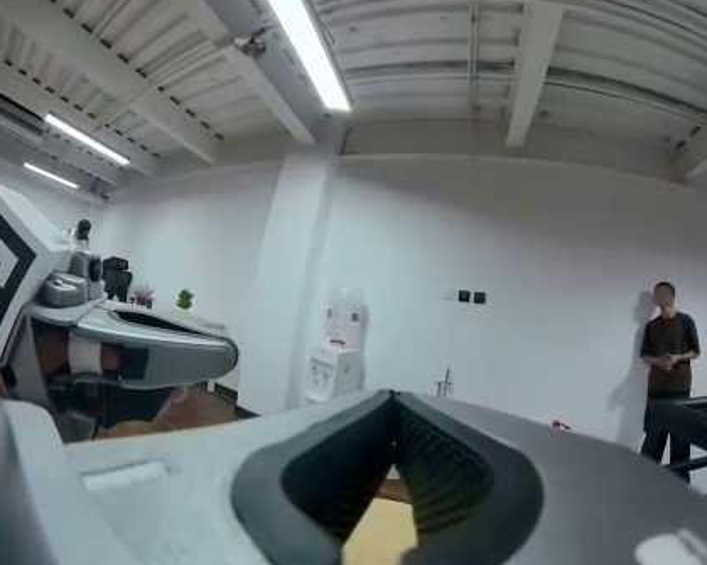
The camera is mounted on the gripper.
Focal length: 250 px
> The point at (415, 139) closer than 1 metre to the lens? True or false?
false
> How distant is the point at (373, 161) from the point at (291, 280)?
1.23 metres
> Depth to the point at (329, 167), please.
The point at (329, 167) sits about 2.08 metres away.
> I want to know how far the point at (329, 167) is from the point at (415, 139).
Close to 0.77 metres.
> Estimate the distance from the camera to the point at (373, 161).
Its depth is about 2.08 metres.
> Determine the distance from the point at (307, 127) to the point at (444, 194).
They're about 1.28 metres apart.
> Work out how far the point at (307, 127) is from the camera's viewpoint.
1.97 metres from the camera.
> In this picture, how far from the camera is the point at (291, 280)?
2.00 metres or so.
